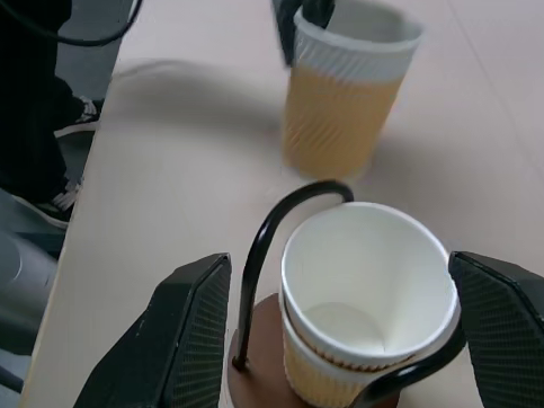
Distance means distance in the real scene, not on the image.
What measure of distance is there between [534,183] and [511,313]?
389 millimetres

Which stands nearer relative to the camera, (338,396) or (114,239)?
(338,396)

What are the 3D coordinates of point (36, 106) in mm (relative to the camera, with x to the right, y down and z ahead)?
(-492, -204, 956)

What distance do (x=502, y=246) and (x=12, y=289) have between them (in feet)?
1.427

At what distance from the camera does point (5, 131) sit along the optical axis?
94.4 cm

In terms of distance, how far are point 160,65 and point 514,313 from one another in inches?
16.61

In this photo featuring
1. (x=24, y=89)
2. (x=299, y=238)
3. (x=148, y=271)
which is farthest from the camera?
(x=24, y=89)

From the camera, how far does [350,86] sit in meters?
0.231

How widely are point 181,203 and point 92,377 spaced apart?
0.282m

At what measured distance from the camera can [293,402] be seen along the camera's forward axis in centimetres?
25.1

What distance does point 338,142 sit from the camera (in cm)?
25.9

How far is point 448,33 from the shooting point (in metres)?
0.549

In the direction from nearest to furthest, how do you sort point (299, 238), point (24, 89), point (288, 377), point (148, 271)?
1. point (299, 238)
2. point (288, 377)
3. point (148, 271)
4. point (24, 89)

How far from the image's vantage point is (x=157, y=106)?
1.322 ft

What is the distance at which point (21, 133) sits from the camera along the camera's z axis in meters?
0.963

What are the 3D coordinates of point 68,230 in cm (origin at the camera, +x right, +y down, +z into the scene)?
(-14.2, 1.9, 31.5)

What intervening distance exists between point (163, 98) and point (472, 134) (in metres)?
0.298

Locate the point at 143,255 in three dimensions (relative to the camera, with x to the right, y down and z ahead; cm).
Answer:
(-8.9, 3.6, 31.1)

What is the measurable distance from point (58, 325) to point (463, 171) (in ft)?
1.136

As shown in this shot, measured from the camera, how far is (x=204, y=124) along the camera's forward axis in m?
0.396

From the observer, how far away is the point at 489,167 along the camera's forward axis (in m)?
0.406

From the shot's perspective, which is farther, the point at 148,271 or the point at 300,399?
the point at 148,271

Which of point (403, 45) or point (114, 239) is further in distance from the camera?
point (114, 239)
